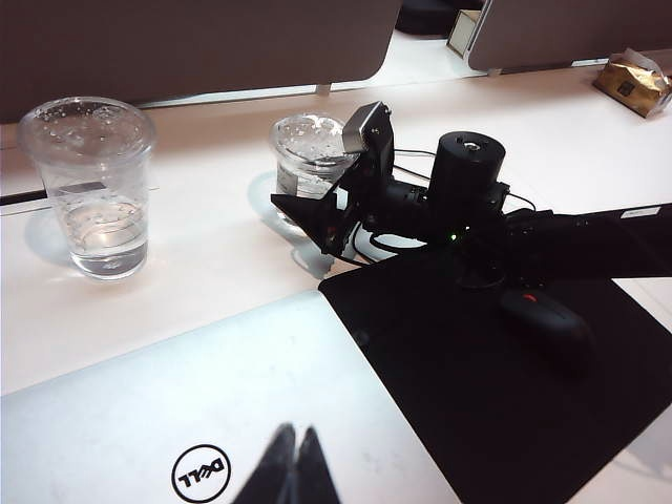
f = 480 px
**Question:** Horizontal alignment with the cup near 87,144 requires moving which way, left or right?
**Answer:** left

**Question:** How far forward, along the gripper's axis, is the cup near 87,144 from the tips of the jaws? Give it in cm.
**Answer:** 29

